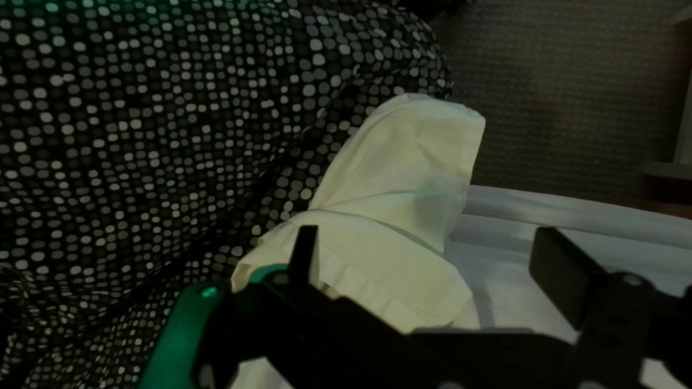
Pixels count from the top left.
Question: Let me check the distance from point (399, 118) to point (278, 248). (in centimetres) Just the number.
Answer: 12.6

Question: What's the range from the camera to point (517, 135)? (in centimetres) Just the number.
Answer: 96.9

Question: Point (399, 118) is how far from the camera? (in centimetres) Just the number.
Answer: 28.7

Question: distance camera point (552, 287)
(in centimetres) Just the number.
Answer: 14.5

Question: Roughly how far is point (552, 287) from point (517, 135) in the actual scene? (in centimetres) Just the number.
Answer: 90.9

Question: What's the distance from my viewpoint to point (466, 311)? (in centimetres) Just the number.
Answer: 26.3

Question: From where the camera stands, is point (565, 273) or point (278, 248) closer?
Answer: point (565, 273)

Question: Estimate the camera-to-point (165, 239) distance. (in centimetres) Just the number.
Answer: 25.4

